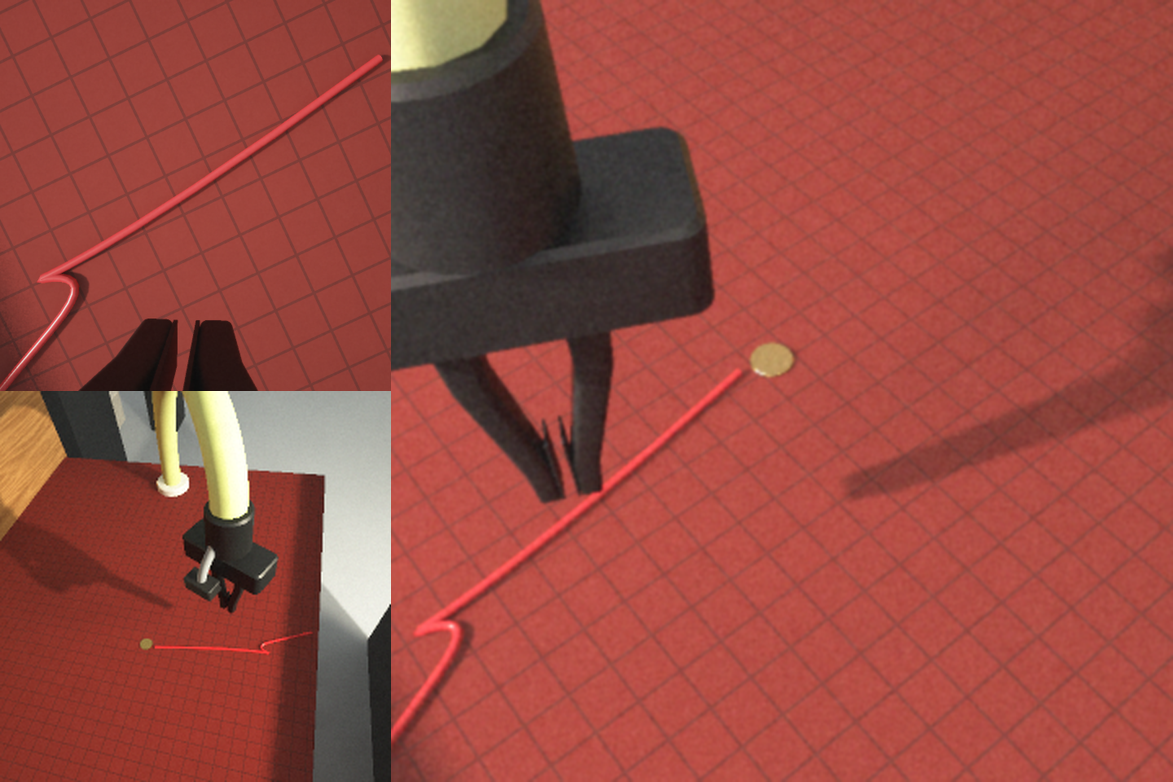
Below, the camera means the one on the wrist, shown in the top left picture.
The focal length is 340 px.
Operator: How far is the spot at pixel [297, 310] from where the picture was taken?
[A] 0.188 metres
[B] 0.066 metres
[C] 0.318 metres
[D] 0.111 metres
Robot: A
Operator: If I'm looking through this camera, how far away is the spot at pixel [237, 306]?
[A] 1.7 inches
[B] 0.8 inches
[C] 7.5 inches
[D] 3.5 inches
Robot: C
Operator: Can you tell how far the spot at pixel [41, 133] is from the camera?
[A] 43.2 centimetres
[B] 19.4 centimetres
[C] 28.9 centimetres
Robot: B
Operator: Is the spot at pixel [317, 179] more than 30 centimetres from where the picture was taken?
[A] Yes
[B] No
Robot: B
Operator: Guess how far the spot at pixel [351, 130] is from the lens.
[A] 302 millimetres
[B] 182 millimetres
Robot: B
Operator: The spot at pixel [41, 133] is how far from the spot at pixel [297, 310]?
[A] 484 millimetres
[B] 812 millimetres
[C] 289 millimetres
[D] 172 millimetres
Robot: D
